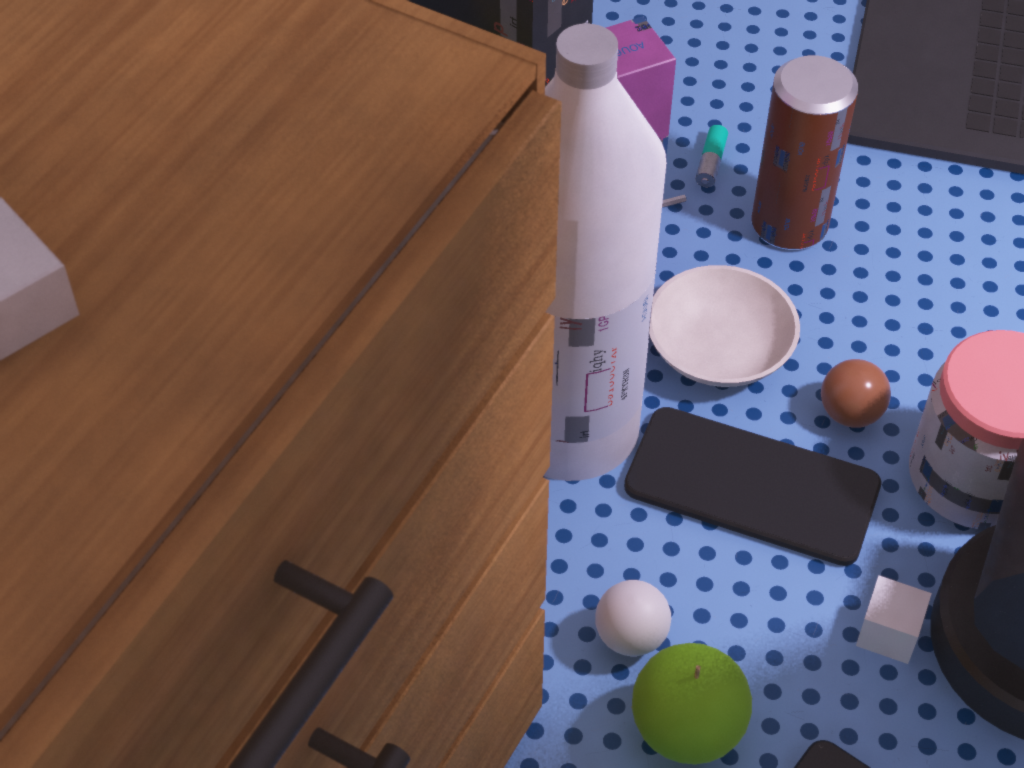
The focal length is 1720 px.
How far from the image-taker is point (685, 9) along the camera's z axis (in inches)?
52.18

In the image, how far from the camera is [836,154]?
3.624 feet

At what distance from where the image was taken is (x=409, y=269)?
21.56 inches

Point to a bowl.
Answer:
[723,325]

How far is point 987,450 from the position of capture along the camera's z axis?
3.194 ft

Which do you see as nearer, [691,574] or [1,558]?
[1,558]

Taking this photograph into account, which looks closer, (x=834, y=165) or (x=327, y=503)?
(x=327, y=503)

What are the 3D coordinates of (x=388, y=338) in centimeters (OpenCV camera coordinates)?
(-3.9, -1.4, 54.3)

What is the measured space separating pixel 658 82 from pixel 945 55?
35.3 centimetres

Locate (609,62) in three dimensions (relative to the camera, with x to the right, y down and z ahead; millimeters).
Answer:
(47, -156, 833)

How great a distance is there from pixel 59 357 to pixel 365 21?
0.17 m

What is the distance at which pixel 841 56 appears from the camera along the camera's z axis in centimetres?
129.3

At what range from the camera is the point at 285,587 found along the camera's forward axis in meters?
0.54

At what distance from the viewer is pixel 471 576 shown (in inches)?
28.76

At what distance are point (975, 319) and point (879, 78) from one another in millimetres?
223

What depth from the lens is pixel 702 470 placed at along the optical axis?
1051 millimetres

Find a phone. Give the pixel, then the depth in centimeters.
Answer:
(754,485), 104.5 centimeters

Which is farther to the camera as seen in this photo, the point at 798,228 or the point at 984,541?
the point at 798,228

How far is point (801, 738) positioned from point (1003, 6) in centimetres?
63.7
